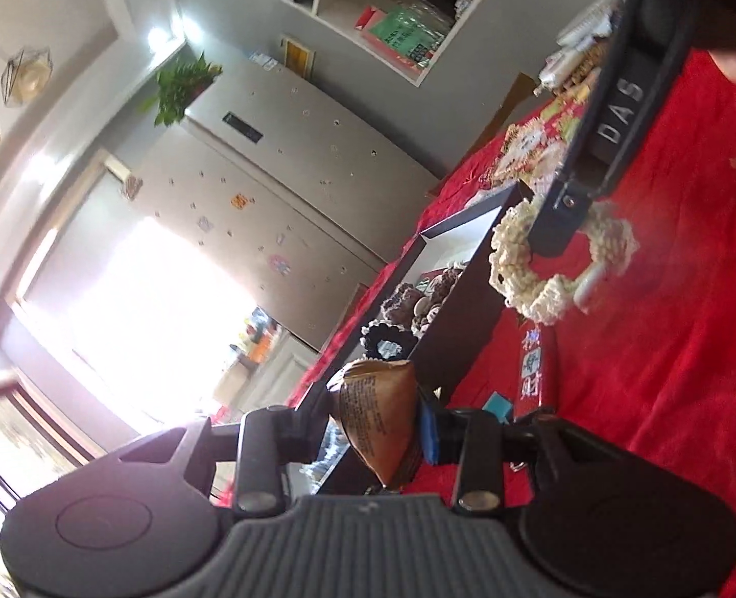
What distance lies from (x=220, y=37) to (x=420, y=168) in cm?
135.0

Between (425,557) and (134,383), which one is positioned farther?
(134,383)

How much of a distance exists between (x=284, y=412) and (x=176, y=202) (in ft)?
4.976

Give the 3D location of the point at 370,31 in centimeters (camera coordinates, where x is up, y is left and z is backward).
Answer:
(100.5, -0.8, -117.2)

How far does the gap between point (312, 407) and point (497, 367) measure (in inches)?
5.56

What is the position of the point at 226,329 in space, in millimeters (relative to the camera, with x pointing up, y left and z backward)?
(-181, 842, -2152)

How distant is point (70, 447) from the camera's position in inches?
66.71

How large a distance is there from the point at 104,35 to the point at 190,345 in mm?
2035

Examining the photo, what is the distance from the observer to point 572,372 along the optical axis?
6.35 inches

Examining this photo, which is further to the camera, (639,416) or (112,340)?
(112,340)

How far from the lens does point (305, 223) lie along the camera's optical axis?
4.871ft

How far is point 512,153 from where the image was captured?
1.560 ft

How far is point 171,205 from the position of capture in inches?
53.39

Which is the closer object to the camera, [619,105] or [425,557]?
[425,557]

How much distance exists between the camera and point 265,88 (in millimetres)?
1466

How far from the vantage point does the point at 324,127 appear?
59.89 inches

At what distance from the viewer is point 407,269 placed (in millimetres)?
471

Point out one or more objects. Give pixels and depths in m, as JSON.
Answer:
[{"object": "red lighter", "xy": [533, 364], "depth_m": 0.179}, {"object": "brown pyramid-shaped packet", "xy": [375, 415], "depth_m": 0.129}]
